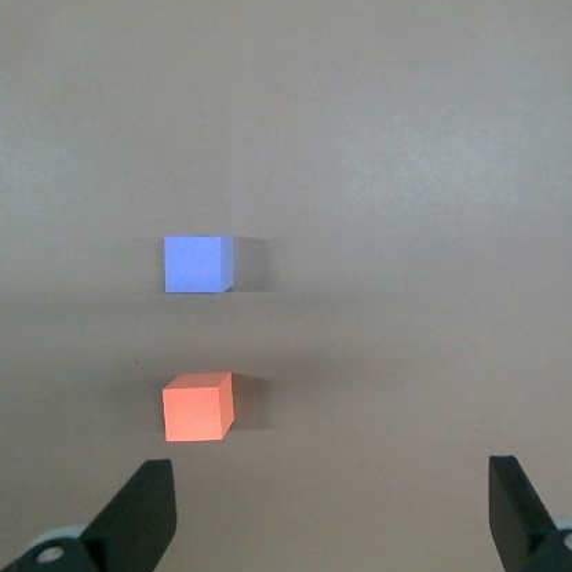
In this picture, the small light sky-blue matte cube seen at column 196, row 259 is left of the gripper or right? Left.
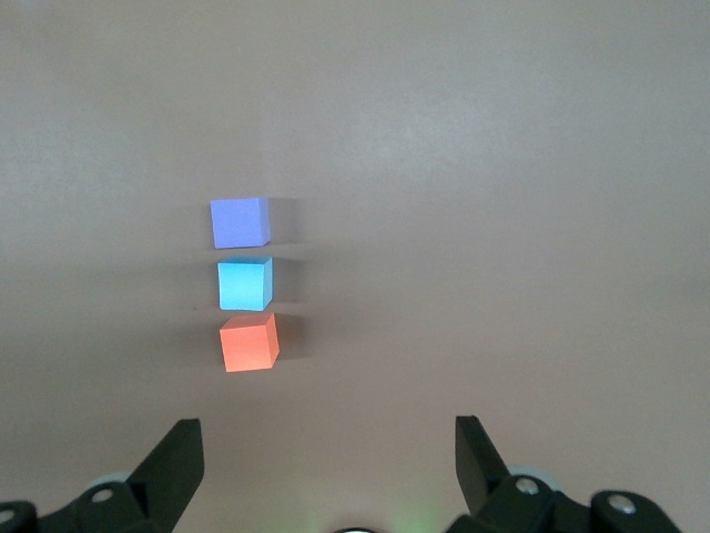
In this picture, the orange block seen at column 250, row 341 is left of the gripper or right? Left.
